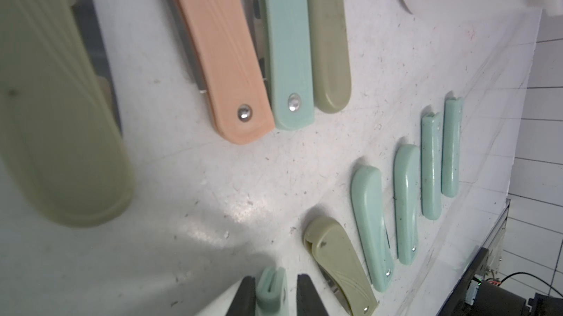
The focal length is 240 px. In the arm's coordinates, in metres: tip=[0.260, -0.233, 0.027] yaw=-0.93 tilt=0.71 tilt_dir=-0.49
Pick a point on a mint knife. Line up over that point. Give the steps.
Mint knife: pixel (270, 300)
Going straight down, the gripper lands at: (249, 268)
Gap right in the picture ~ 0.000 m
Gap up in the picture ~ -0.006 m
Picture right, in the arm's axes = (cos(yaw), sin(yaw)) = (cos(-0.93), sin(-0.93)) = (0.598, -0.802)
Picture up, in the arm's axes = (-sin(yaw), cos(yaw)) = (0.802, 0.598)
Move = gap right * picture right + gap up * picture up = 0.000 * (0.598, -0.802) + (-0.006) * (0.802, 0.598) = (-0.005, -0.004) m
Target = tip + move = (0.260, -0.233) + (-0.005, -0.004) = (0.255, -0.237) m
Length of the move = sqrt((-0.005)**2 + (-0.004)**2) = 0.006 m
Lined up before the move (within 0.02 m)? 0.006 < 0.02, so yes
